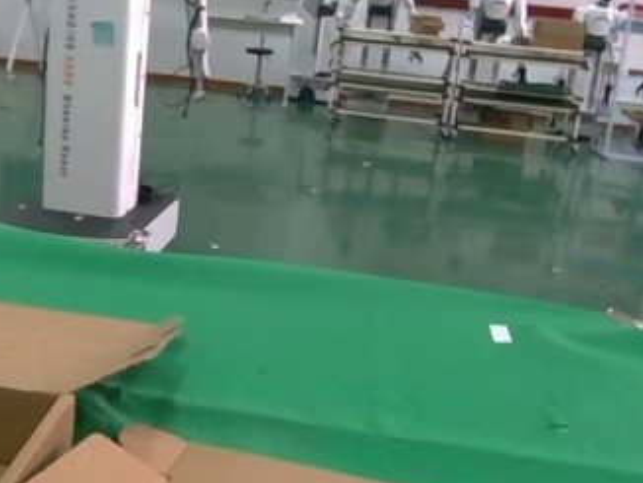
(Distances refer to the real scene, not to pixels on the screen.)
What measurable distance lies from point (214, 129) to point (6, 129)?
4.623 feet

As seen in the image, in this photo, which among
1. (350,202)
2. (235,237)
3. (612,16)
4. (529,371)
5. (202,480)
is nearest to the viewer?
(202,480)

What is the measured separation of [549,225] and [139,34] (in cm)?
243.7

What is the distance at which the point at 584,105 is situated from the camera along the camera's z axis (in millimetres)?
5924

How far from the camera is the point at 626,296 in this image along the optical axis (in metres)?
3.22

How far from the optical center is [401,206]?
410.3 centimetres

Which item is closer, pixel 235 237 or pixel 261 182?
pixel 235 237

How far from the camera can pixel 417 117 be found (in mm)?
6182

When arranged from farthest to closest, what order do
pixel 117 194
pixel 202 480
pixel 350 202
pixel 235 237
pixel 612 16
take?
1. pixel 612 16
2. pixel 350 202
3. pixel 235 237
4. pixel 117 194
5. pixel 202 480

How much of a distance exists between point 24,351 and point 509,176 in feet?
15.41

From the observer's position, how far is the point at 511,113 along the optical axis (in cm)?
599.4

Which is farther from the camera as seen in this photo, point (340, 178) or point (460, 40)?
point (460, 40)

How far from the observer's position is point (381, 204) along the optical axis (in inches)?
161.58

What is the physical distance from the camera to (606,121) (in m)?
5.92

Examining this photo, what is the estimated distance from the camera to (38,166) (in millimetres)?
4027

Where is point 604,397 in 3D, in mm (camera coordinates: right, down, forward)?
(215, 119, 627)

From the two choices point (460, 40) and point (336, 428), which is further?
point (460, 40)

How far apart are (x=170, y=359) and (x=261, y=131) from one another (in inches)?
195.24

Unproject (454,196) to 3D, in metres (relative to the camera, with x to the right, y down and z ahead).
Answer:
(0.730, -0.257, 4.446)

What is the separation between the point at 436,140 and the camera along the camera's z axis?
575.1cm

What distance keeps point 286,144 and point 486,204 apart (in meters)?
1.47

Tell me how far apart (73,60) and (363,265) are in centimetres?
143.7

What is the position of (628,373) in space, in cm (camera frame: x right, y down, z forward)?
(25.1, 10.9, 67.4)
